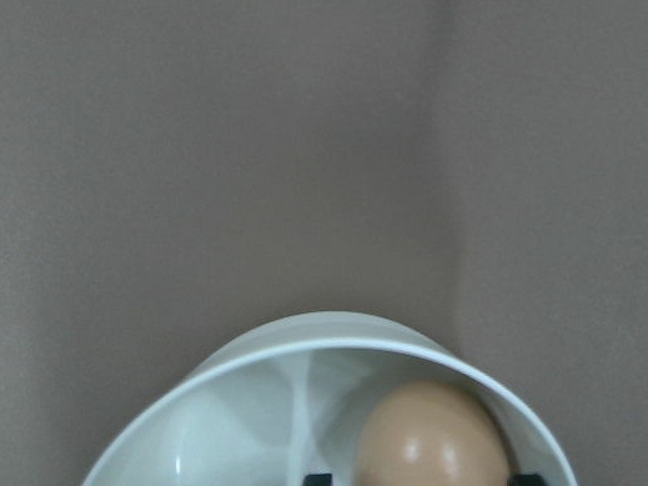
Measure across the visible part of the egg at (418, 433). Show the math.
Actual size ≈ 3.6 cm
Edge pixels: (361, 433), (498, 433)
Apparent size = 498 − 361 = 137 px
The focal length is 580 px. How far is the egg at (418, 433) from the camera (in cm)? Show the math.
Distance = focal length × actual size / apparent size = 580 × 3.6 / 137 = 15.2 cm
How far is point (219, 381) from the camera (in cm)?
16.8
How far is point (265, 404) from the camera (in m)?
0.171
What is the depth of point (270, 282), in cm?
16.8
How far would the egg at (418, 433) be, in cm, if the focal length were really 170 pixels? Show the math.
Distance = focal length × actual size / apparent size = 170 × 3.6 / 137 = 4.5 cm
